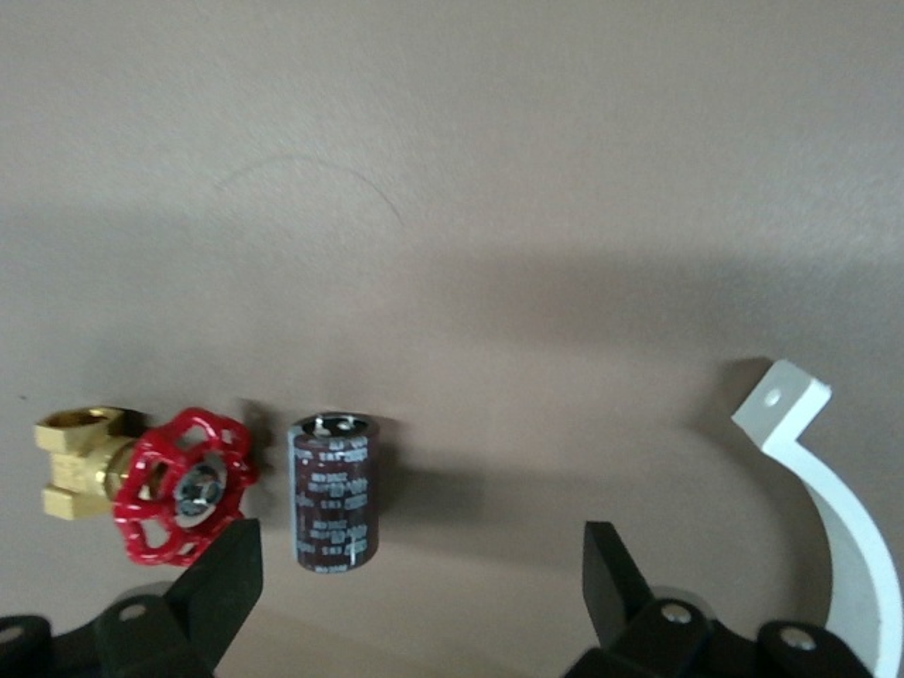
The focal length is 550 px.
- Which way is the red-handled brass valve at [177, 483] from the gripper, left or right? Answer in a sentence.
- With respect to the fingers, the red-handled brass valve at [177, 483] is located on the left.
